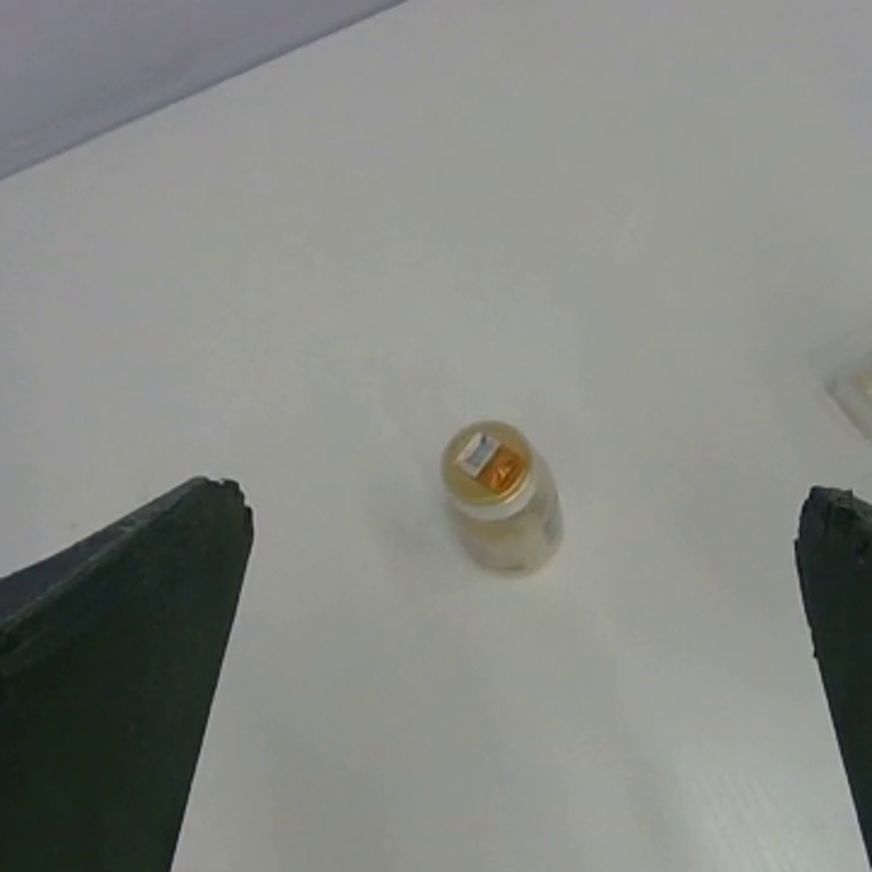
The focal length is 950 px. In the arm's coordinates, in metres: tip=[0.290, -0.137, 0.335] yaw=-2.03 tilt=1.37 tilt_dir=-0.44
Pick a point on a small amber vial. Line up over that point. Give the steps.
Small amber vial: at (503, 501)
Going straight down, the gripper lands at: (601, 760)
Gap right in the picture ≈ -0.033 m
Gap up in the picture ≈ 0.089 m
Picture right, in the arm's axes = (cos(yaw), sin(yaw)) = (cos(-2.03), sin(-2.03)) = (-0.443, -0.896)
Picture up, in the arm's axes = (-sin(yaw), cos(yaw)) = (0.896, -0.443)
Move = gap right · picture right + gap up · picture up = -0.033 · (-0.443, -0.896) + 0.089 · (0.896, -0.443) = (0.094, -0.010) m
Goal = tip + move = (0.290, -0.137) + (0.094, -0.010) = (0.384, -0.147) m
Distance to move = √(0.094² + (-0.010)²) = 0.095 m
Lined up before moving (within 0.02 m)? 0.095 ≥ 0.02, so no
